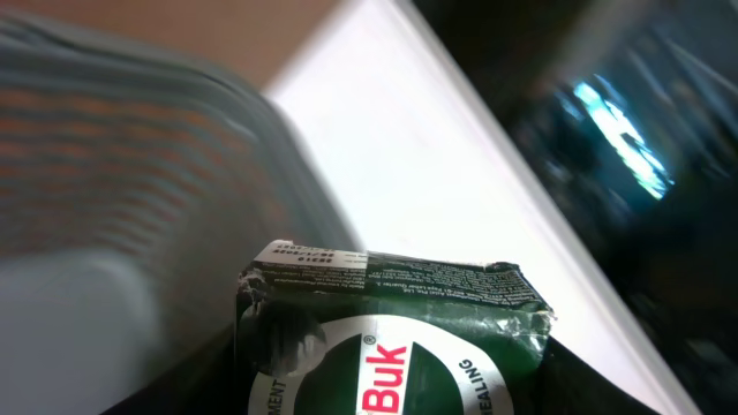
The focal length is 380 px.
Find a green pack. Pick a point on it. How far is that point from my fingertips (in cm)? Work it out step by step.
Where the fingertips would meet: at (367, 341), depth ≈ 9.5 cm
Green pack: at (381, 333), depth ≈ 7.8 cm
Ahead = object depth − fingertip depth = 7.8 − 9.5 = -1.7 cm
Right of the fingertips ≈ 0.3 cm
Down from the fingertips ≈ -0.8 cm
Straight-line distance = √(ahead² + right² + down²) = √((-1.7)² + 0.3² + (-0.8)²) = 1.9 cm
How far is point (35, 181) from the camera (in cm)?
25.7
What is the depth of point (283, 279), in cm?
7.9
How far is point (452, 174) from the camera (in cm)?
51.4
